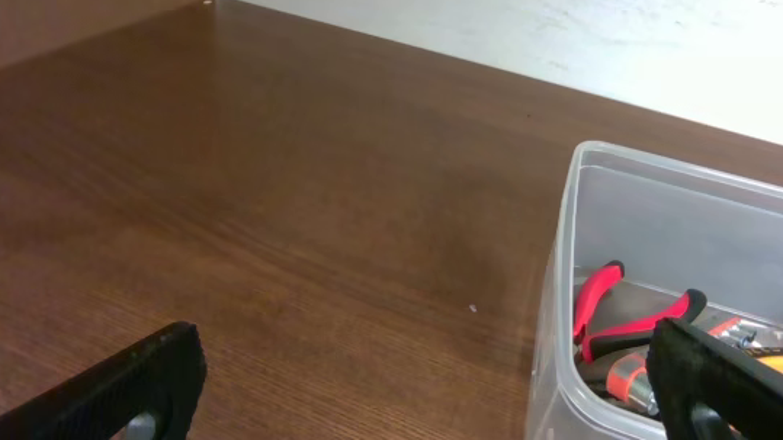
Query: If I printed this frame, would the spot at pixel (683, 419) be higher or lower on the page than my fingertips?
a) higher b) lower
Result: b
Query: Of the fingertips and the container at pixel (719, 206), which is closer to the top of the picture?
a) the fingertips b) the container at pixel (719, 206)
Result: b
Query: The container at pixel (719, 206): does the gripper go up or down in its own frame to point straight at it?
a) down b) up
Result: a
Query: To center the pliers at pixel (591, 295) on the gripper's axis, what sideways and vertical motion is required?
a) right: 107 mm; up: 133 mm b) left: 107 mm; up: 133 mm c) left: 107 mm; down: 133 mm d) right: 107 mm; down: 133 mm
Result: d
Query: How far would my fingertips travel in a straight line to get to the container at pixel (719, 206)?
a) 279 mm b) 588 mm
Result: a
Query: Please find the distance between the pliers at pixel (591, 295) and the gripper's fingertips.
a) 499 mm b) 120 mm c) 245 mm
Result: c
